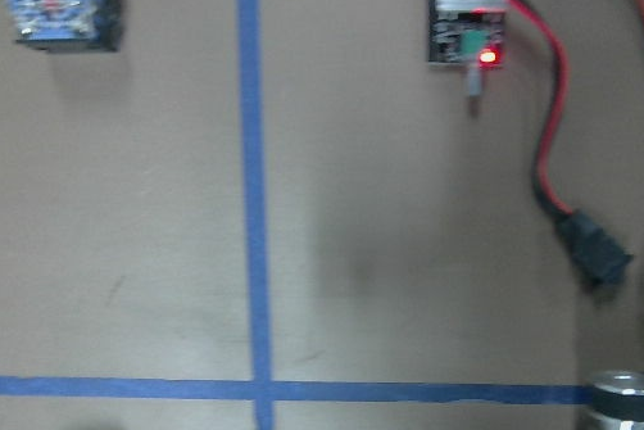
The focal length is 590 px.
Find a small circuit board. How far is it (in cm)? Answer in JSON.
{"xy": [465, 7], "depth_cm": 25.4}
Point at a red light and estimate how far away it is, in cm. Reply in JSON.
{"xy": [488, 57], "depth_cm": 25.8}
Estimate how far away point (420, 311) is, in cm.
27.7
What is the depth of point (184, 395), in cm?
28.1
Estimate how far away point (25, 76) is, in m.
0.256
